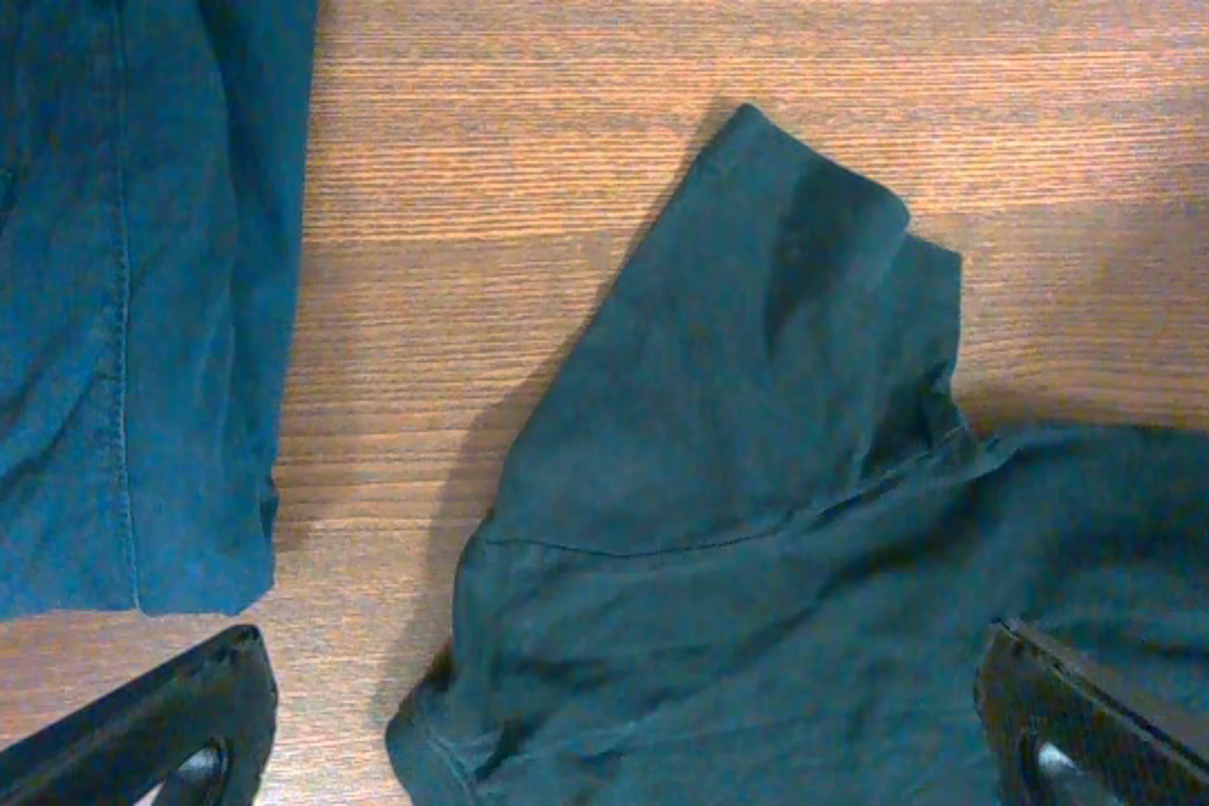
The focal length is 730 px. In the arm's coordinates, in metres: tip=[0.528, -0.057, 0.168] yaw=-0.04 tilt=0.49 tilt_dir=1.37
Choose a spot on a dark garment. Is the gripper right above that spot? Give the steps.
Dark garment: pixel (760, 545)
Spot straight below the gripper: (590, 509)
Gap right in the image ≈ 0.063 m
Gap up in the image ≈ -0.014 m
Image right, in the arm's axes = (cos(yaw), sin(yaw)) = (cos(-0.04), sin(-0.04)) = (0.999, -0.040)
Image up, in the arm's axes = (-sin(yaw), cos(yaw)) = (0.040, 0.999)
Move = gap right × image right + gap up × image up = 0.063 × (0.999, -0.040) + (-0.014) × (0.040, 0.999) = (0.062, -0.017) m
Target = tip + move = (0.528, -0.057) + (0.062, -0.017) = (0.590, -0.074) m
Length of the move = √(0.062² + (-0.017)²) = 0.064 m
Lined up (within 0.02 m)? 0.064 ≥ 0.02, so no
